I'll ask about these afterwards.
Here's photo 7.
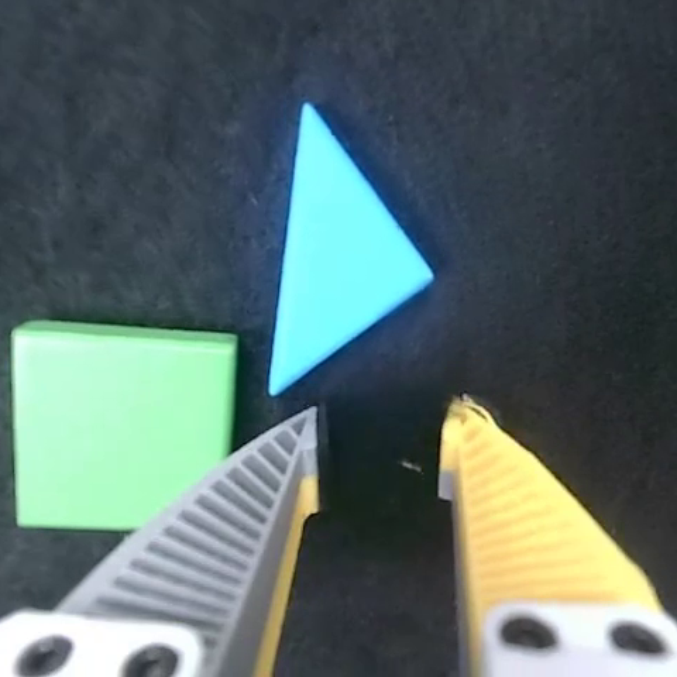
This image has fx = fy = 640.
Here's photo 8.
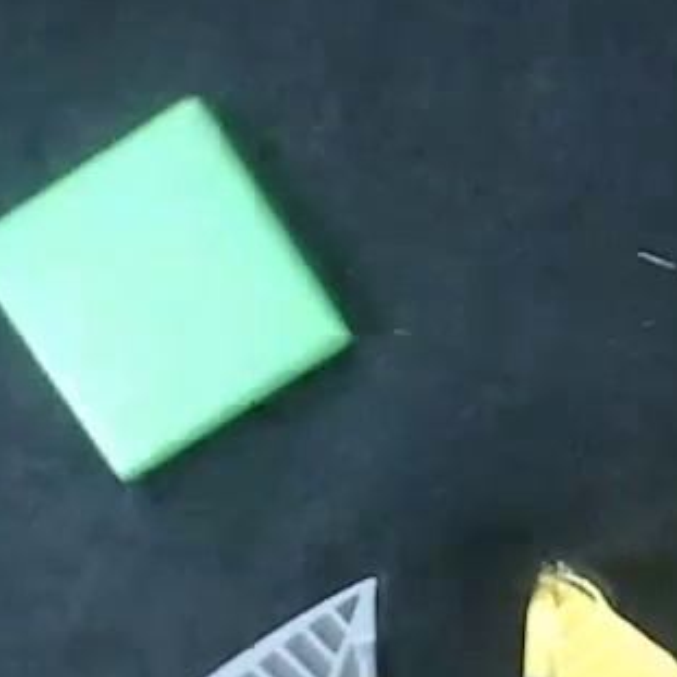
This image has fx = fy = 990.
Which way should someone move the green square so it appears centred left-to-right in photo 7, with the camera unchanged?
right

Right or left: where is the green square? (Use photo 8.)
left

